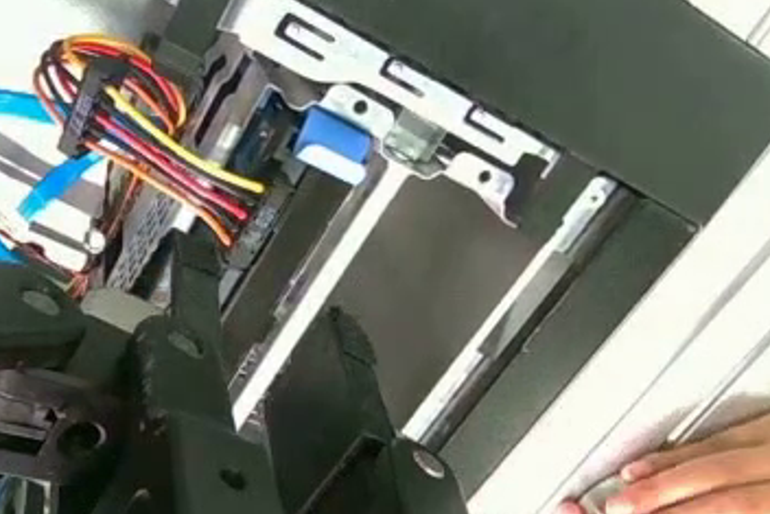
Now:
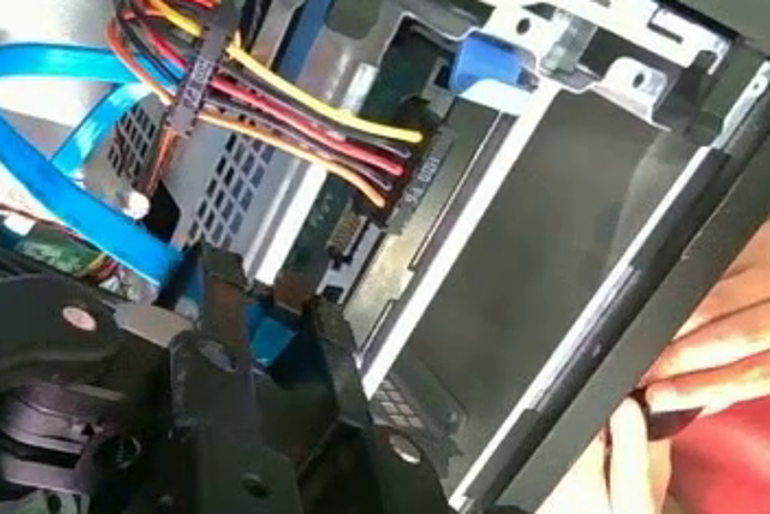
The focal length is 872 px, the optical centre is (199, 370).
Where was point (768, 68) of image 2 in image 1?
[604, 183]
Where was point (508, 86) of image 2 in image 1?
[346, 159]
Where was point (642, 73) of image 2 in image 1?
[487, 171]
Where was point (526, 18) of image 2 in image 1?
[361, 100]
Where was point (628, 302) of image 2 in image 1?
[476, 388]
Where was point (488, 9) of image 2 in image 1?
[322, 86]
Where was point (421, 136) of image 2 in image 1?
[262, 188]
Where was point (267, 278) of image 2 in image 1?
hidden
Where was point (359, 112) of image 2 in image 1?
[226, 165]
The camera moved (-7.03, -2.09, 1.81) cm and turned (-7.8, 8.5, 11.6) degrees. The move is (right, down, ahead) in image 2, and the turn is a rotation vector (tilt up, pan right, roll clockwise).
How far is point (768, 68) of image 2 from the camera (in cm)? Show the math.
Same point in image 1: (604, 183)
Lens distortion: too large to triangulate
Depth ~ 18.3 cm
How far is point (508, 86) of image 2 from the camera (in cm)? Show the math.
Same point in image 1: (346, 159)
Lens distortion: small
Without the rotation = (346, 159) rotated by (7.8, -8.5, -11.6) degrees = (161, 18)
Parallax in x = 161 - 508 = -347 px
Pixels from centre = 161 - 199 = -38 px
Depth = (focal length * move right - pixels from centre * move ahead) / parallax = (872 * (-7.03) - (-38) * 1.81) / (-347) = (-6130.16 - (-68.78)) / (-347) = -6061.38 / (-347) = 17.5 cm
